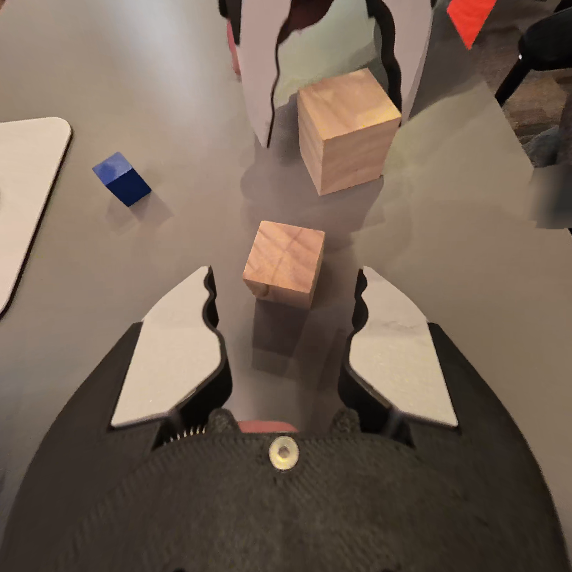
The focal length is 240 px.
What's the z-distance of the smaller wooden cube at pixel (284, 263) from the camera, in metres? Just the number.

0.132

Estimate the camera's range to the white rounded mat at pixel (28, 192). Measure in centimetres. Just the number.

21.7

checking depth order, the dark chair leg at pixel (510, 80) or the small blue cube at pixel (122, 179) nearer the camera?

small blue cube

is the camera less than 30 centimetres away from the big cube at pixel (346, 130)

yes

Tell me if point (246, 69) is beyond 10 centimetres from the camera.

yes

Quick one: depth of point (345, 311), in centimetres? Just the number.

16.0

